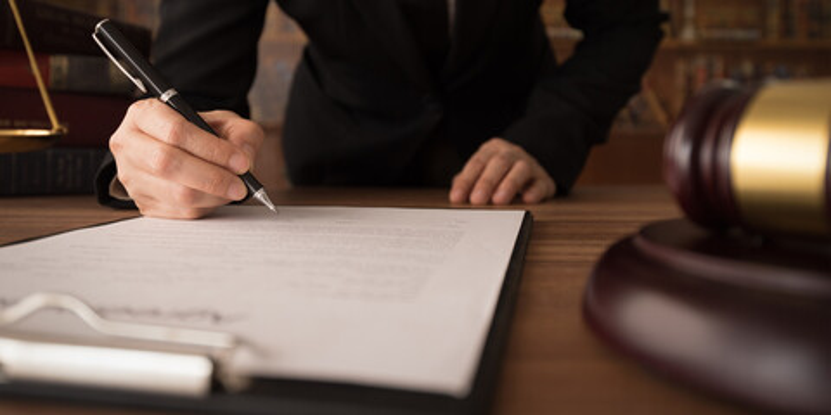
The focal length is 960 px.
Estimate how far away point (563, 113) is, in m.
0.708
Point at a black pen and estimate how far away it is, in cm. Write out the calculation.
Location: (160, 89)
Endpoints: (96, 25), (276, 211)
Apparent span = √((276 − 96)² + (211 − 25)²) = 259 px
Actual span ≈ 13.0 cm
Distance from the camera = focal length × actual span / apparent span = 960 × 13.0 / 259 = 48.2 cm
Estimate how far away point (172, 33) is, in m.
0.634
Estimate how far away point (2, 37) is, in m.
0.589
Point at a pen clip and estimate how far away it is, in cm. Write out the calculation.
Location: (115, 59)
Endpoints: (94, 31), (144, 92)
Apparent span = √((144 − 94)² + (92 − 31)²) = 79 px
Actual span ≈ 4.0 cm
Distance from the camera = focal length × actual span / apparent span = 960 × 4.0 / 79 = 48.6 cm
